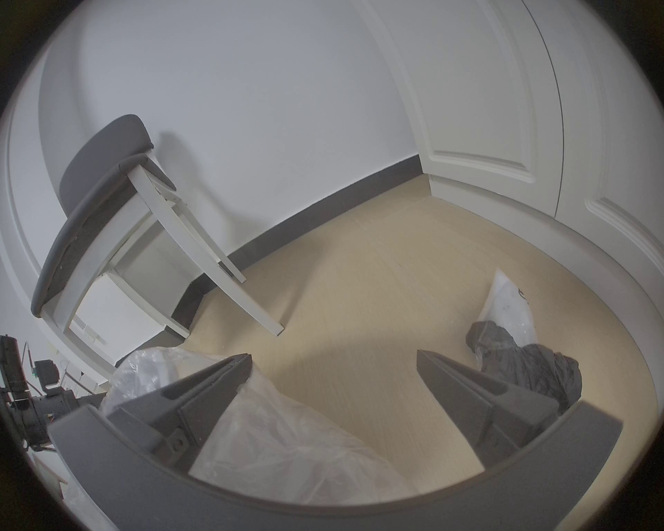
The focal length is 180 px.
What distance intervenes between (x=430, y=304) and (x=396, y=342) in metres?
0.090

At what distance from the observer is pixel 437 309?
10.81 inches

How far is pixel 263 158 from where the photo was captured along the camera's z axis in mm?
549

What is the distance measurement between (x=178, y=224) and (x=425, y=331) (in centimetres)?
42.6

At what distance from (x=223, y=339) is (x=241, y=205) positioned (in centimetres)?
47.4

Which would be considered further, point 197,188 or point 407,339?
point 197,188

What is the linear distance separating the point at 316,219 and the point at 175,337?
2.413 feet

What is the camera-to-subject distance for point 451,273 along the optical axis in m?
0.310

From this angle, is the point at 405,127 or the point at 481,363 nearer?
the point at 481,363

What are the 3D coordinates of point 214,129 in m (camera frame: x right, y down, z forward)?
(-0.405, -0.469, 0.450)

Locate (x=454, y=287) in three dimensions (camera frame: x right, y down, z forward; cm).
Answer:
(22.3, 3.9, 28.7)

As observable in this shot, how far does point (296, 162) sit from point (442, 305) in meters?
0.625

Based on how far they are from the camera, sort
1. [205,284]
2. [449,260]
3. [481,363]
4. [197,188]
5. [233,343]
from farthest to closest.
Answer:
[205,284], [197,188], [233,343], [449,260], [481,363]

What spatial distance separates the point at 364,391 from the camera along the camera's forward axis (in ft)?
0.765

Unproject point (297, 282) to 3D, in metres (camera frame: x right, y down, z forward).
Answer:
(-0.099, 0.045, 0.510)

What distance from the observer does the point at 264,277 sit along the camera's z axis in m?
0.614

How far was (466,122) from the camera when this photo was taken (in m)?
0.238

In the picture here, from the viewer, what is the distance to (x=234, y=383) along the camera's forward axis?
7.0 centimetres

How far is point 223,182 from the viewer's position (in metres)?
0.555

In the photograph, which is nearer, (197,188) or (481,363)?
(481,363)

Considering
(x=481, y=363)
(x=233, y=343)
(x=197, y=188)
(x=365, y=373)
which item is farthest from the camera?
(x=197, y=188)

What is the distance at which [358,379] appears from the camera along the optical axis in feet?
0.822

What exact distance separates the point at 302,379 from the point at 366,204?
63.1cm
